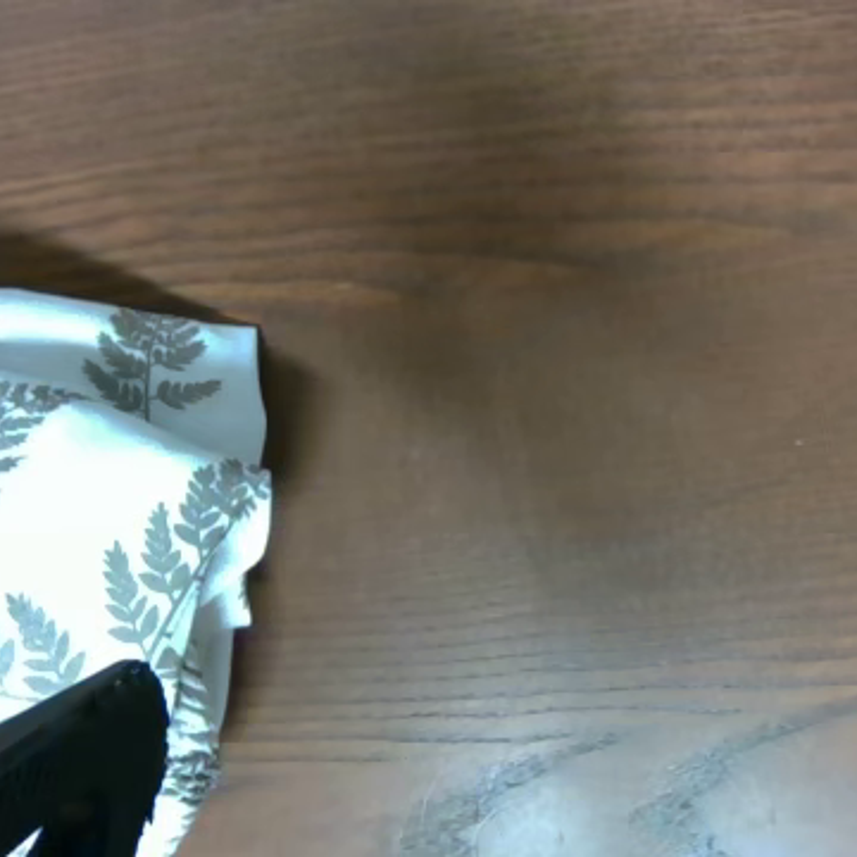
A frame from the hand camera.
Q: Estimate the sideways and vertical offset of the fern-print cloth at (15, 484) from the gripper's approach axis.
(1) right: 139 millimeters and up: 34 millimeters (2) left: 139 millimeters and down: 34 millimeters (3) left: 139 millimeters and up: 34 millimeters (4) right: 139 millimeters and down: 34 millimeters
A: 2
